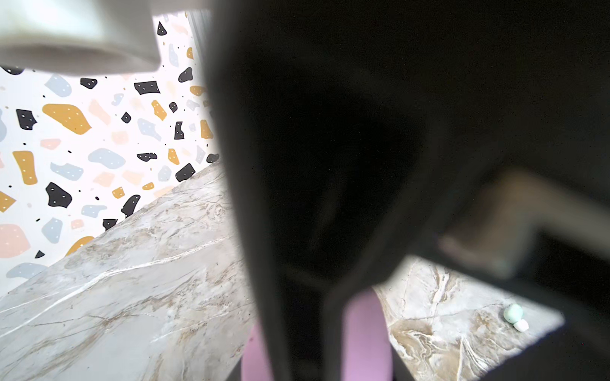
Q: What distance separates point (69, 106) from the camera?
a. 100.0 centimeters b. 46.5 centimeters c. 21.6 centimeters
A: b.
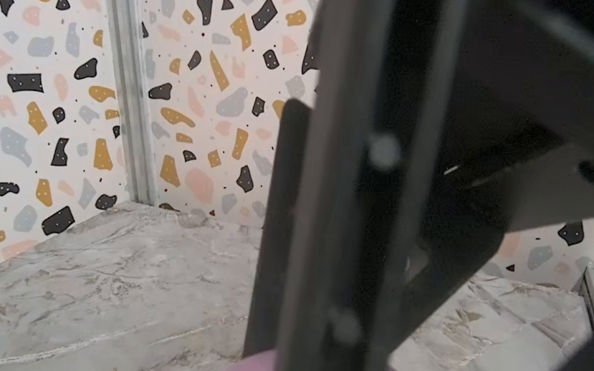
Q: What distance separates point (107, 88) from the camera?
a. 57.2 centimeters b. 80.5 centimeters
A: b.
